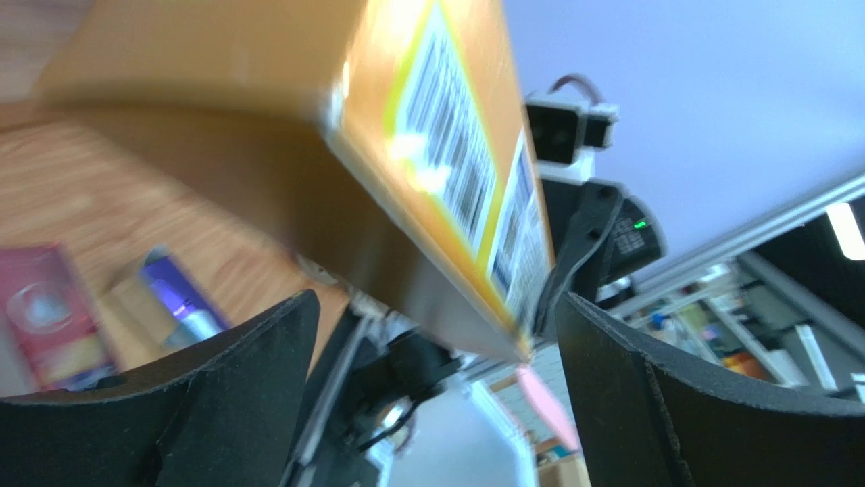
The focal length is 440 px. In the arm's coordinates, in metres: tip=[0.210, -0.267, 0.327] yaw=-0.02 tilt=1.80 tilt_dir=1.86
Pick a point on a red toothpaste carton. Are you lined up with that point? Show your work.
Red toothpaste carton: pixel (49, 323)
Spot straight below the gripper: below the picture
Error right in the picture ≈ -0.081 m
Error up in the picture ≈ 0.111 m
Picture right, in the arm's axes = (cos(yaw), sin(yaw)) = (cos(-0.02), sin(-0.02)) = (1.000, -0.020)
Picture up, in the arm's axes = (-sin(yaw), cos(yaw)) = (0.020, 1.000)
Move = error right × picture right + error up × picture up = -0.081 × (1.000, -0.020) + 0.111 × (0.020, 1.000) = (-0.079, 0.113) m
Target = tip + move = (0.210, -0.267) + (-0.079, 0.113) = (0.131, -0.154) m
Length of the move = √((-0.079)² + 0.113²) = 0.138 m
Lined up (within 0.02 m)? 0.138 ≥ 0.02, so no
